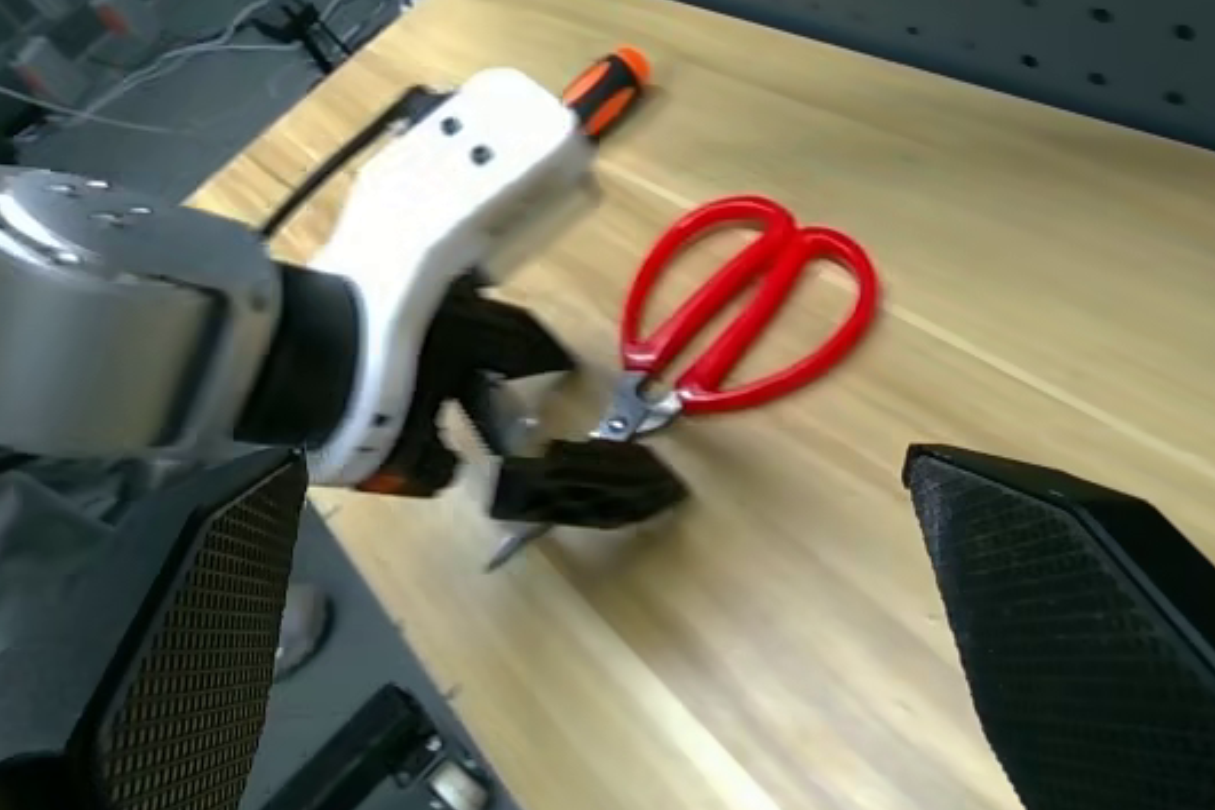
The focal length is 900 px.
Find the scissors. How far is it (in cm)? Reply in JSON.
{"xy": [783, 248], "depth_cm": 33.0}
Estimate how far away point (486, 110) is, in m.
0.238
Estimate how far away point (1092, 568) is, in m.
0.071
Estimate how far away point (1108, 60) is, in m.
0.300
